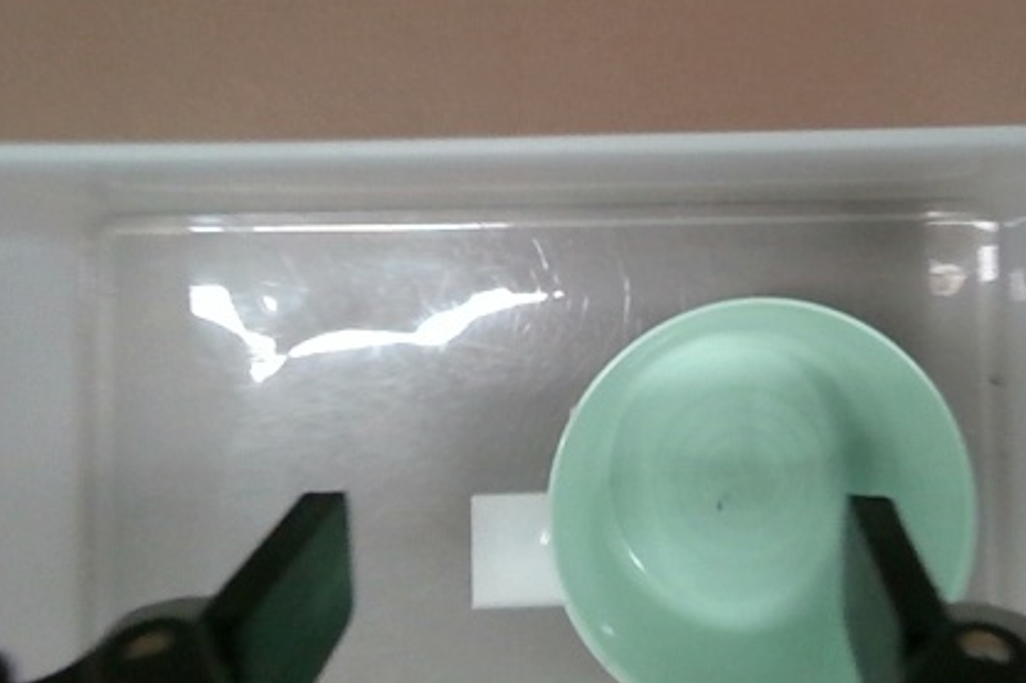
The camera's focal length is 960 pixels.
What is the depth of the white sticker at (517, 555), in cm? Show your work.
Physical size: about 3.6 cm
Edges: (517, 494), (517, 607)
Apparent size = 607 - 494 = 113 px
Depth = focal length * physical size / apparent size = 960 * 3.6 / 113 = 30.6 cm
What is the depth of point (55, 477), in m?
0.289
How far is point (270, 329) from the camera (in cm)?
30.6
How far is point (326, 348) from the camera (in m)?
0.307
